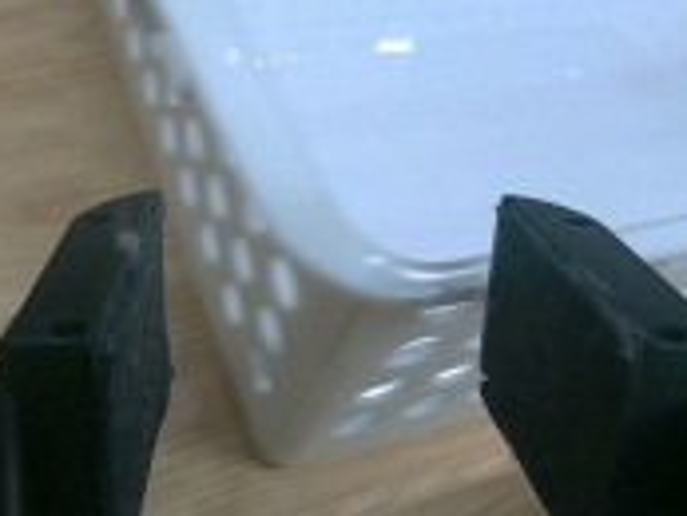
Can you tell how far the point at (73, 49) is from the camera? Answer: Somewhere near 227 millimetres.
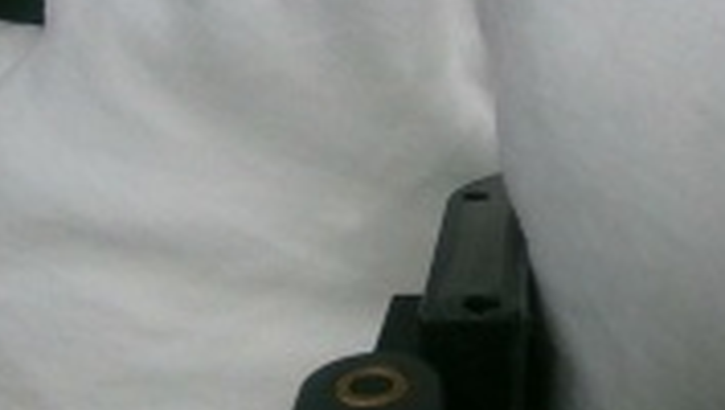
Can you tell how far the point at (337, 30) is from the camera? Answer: Somewhere near 96 millimetres.
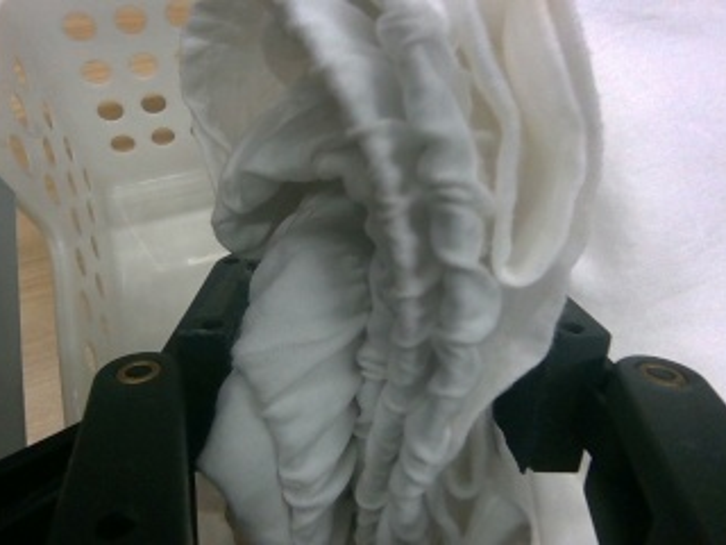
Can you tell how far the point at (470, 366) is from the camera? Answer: Somewhere near 68 millimetres.
